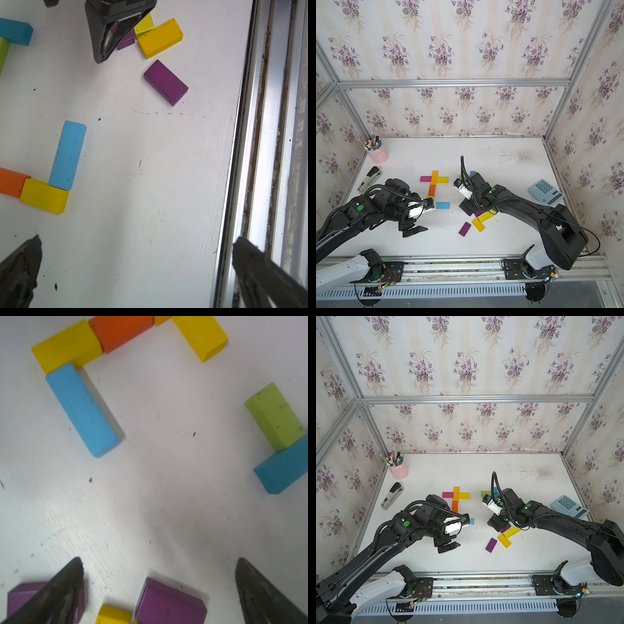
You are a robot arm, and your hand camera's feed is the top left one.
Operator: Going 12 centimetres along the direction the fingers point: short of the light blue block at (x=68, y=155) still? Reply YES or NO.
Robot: YES.
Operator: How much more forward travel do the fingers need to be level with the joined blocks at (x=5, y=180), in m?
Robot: Roughly 0.156 metres.
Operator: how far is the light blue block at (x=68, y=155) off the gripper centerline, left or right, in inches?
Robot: 3.7 inches to the left, roughly.
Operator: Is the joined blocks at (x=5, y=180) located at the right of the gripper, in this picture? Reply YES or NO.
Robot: NO.
